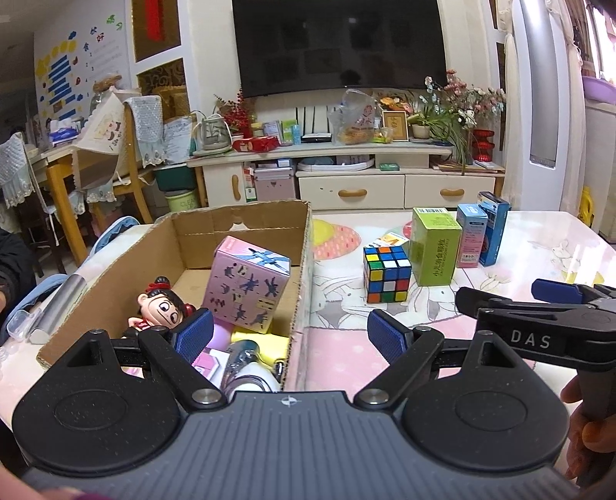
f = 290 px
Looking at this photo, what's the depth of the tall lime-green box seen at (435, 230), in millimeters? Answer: It's about 304 millimeters away.
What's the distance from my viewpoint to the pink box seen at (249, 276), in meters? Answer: Estimated at 0.24 meters.
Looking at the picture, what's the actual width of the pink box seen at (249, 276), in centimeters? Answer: Just about 6 centimeters.
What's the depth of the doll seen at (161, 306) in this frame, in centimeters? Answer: About 27 centimeters from the camera.
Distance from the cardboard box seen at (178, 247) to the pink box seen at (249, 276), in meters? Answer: Roughly 0.20 meters in a straight line.
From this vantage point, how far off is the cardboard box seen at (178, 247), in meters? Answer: That's 0.40 meters.
